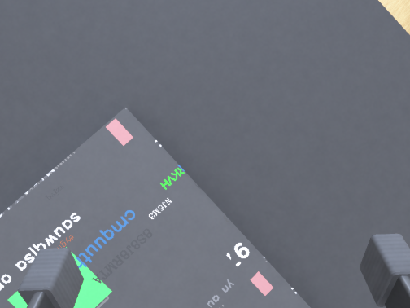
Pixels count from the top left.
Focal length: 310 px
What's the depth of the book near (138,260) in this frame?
Looks like 8.3 inches.
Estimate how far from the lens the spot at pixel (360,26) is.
About 9.7 inches from the camera.
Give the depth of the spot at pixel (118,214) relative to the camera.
The camera is 8.3 inches from the spot at pixel (118,214).
